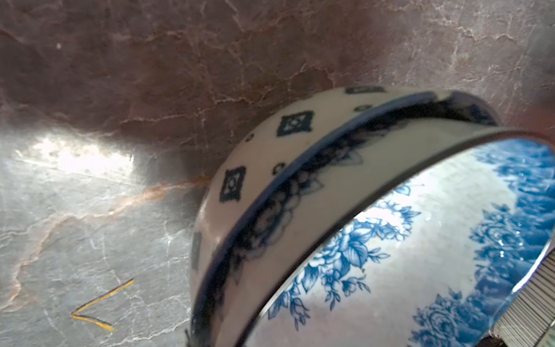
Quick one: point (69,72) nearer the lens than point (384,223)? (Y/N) Y
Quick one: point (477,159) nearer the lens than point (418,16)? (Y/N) Y
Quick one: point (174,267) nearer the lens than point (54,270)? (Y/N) N
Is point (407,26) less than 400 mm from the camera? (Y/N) Y
